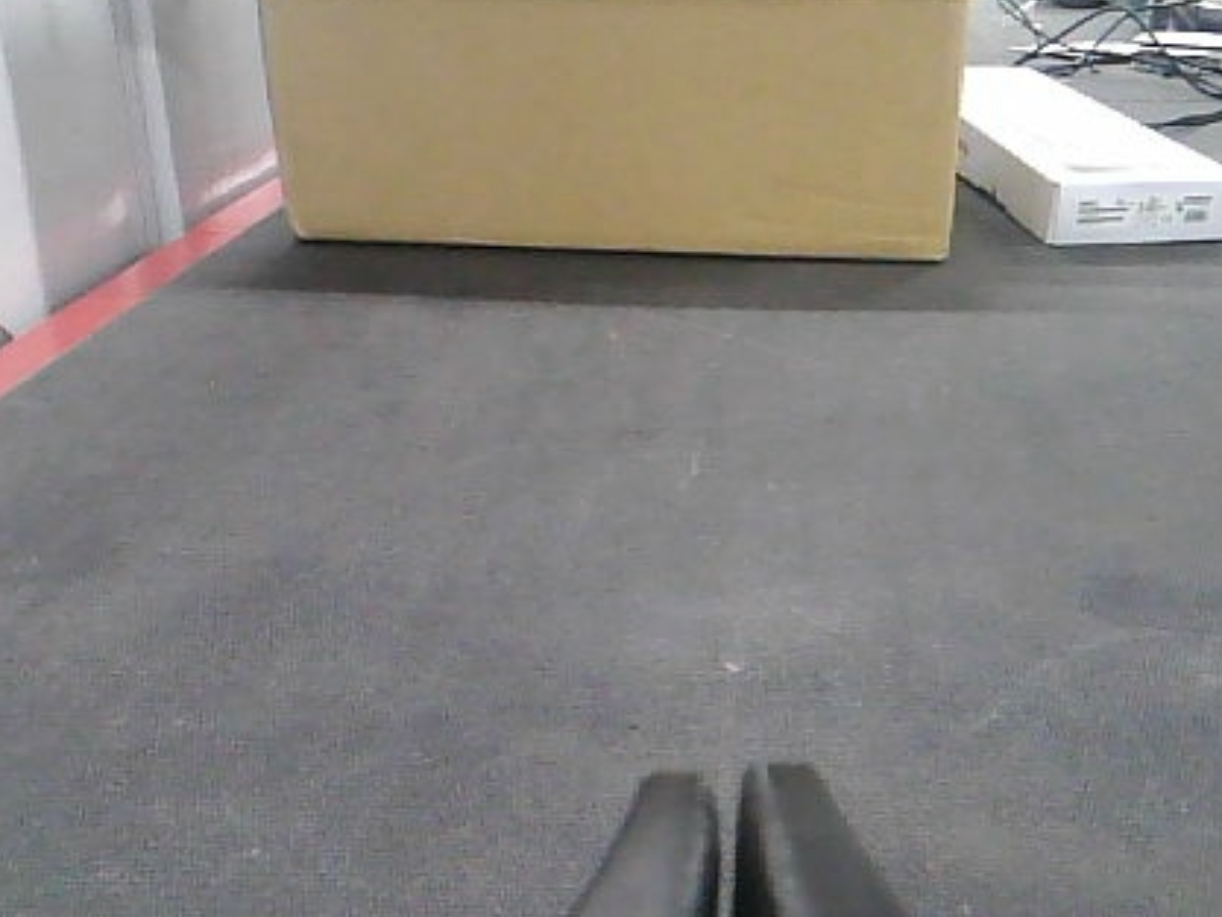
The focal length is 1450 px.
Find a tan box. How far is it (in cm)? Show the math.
Pixel: (613, 57)
Edge pixels: (268, 61), (959, 61)
Span in the image = 959 - 268 = 691 px
Actual span: about 45.0 cm
Depth = focal length * actual span / span in the image = 1450 * 45.0 / 691 = 94.4 cm
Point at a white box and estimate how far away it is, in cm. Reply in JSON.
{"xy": [1076, 171], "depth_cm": 104.9}
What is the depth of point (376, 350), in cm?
79.6
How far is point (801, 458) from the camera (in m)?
0.66
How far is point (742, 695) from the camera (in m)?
0.47
